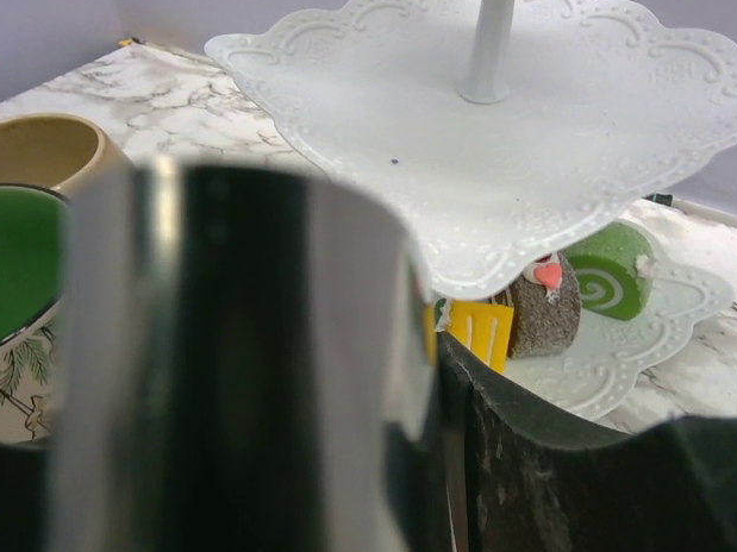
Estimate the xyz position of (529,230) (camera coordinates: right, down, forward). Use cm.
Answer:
(5.2, -1.5, 15.0)

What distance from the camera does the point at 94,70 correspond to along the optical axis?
0.508 metres

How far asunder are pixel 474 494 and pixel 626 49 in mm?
227

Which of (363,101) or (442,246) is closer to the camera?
(442,246)

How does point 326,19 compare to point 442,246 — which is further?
point 326,19

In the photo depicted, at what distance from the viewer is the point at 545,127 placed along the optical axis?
0.191 metres

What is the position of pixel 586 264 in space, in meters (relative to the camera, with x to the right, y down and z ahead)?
(0.125, -0.006, 0.266)

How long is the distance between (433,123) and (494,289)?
10.0 centimetres

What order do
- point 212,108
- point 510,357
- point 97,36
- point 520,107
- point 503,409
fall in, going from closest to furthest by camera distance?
point 503,409, point 520,107, point 510,357, point 212,108, point 97,36

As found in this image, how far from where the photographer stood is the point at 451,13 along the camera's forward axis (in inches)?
10.14

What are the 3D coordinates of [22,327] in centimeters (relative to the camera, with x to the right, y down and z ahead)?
(-11.4, 1.7, 15.3)

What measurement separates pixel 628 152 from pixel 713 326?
182 millimetres

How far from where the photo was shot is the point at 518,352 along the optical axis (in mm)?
257

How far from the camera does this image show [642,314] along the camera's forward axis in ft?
0.920

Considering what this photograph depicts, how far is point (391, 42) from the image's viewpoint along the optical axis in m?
0.241

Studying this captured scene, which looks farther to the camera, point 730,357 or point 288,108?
point 730,357

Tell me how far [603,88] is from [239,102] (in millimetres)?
359

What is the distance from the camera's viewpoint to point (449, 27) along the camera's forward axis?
24.8 cm

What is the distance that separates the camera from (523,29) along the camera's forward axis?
24.4 cm

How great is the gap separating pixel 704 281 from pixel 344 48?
253mm

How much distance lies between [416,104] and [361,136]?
0.113 feet

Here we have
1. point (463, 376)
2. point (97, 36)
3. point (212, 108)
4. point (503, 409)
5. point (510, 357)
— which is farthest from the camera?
point (97, 36)

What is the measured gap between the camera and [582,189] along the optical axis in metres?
0.162
